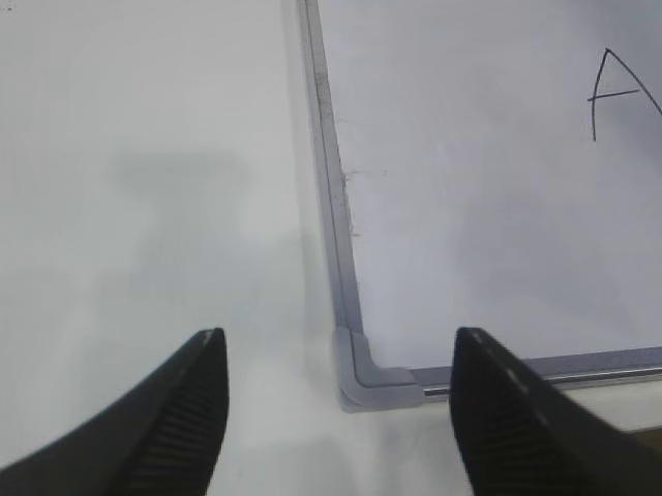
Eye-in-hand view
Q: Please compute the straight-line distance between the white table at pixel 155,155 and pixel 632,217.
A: 33.3 cm.
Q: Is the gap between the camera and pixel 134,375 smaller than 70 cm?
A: Yes.
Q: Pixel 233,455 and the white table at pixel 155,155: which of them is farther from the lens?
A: The white table at pixel 155,155.
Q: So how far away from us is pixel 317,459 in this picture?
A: 27.1 cm.
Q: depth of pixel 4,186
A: 35.7 cm.
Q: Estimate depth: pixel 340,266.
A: 32.0 cm.
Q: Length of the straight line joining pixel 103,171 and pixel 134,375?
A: 15.3 cm.
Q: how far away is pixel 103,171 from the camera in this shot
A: 36.5 cm.
